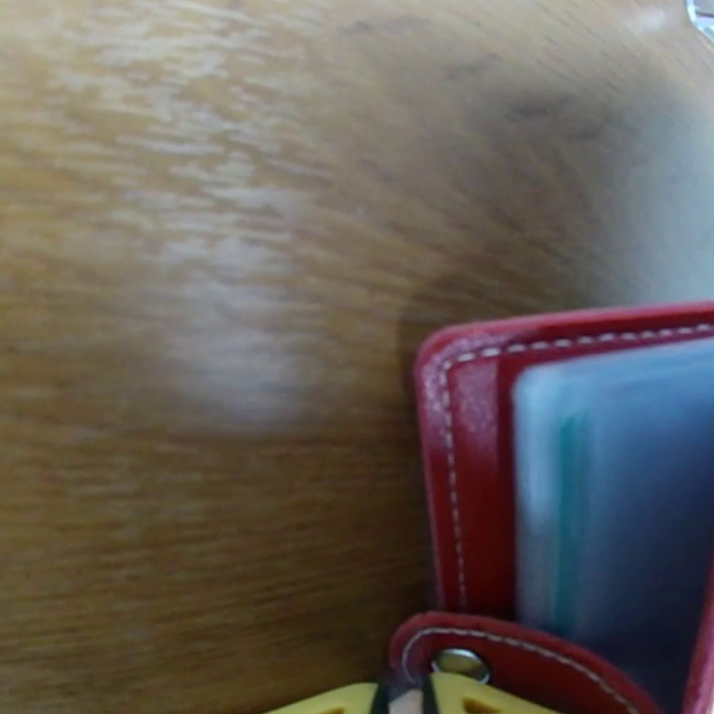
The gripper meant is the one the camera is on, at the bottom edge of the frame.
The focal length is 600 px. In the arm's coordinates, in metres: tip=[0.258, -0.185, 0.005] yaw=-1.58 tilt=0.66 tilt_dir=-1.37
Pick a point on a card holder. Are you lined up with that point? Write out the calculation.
Card holder: pixel (471, 486)
Spot straight below the gripper: (418, 681)
Gap right in the image ≈ 0.002 m
Gap up in the image ≈ 0.040 m
Image right, in the arm's axes = (cos(yaw), sin(yaw)) = (cos(-1.58), sin(-1.58)) = (-0.009, -1.000)
Image up, in the arm's axes = (-sin(yaw), cos(yaw)) = (1.000, -0.009)
Move = gap right × image right + gap up × image up = 0.002 × (-0.009, -1.000) + 0.040 × (1.000, -0.009) = (0.040, -0.002) m
Goal = tip + move = (0.258, -0.185) + (0.040, -0.002) = (0.298, -0.187) m
Length of the move = √(0.040² + (-0.002)²) = 0.040 m
Lined up (within 0.02 m)? 0.040 ≥ 0.02, so no
